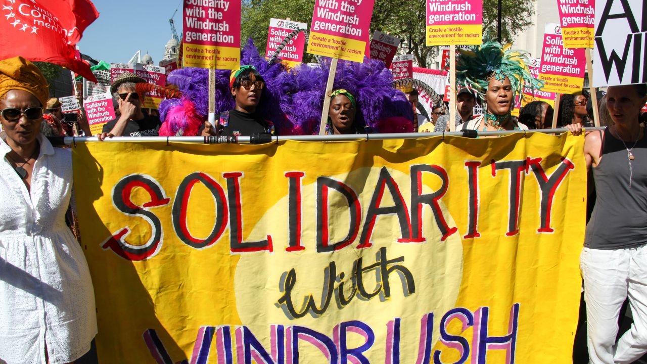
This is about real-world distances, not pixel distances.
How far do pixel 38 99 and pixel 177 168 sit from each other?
28.8 inches

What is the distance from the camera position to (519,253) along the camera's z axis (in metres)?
3.06

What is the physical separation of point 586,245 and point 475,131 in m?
1.04

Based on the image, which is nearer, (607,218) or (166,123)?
(607,218)

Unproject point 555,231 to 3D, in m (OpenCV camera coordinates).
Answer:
(1.49, 0.32, 3.11)

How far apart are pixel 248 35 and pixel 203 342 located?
102ft

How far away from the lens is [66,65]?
313 cm

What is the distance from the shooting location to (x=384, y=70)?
441cm

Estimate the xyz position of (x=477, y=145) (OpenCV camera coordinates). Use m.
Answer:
(0.94, -0.22, 2.94)

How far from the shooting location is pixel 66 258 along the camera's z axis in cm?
238

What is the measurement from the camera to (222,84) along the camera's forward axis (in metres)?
4.33

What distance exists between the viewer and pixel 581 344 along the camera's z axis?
402cm

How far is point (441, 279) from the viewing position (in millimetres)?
2932

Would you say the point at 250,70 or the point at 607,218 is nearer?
the point at 607,218

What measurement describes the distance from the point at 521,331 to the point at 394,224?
1114 millimetres

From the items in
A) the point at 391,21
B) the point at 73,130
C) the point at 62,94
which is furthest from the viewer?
the point at 62,94

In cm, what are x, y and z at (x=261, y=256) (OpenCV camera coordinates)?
(-35, 42, 274)

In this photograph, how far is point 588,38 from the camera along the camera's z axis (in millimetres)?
4387

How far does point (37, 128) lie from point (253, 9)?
101 feet

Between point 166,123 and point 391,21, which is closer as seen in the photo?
point 166,123

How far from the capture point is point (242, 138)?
8.68ft

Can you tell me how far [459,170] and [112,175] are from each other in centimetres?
199

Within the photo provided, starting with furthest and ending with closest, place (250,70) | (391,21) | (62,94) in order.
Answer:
(62,94)
(391,21)
(250,70)
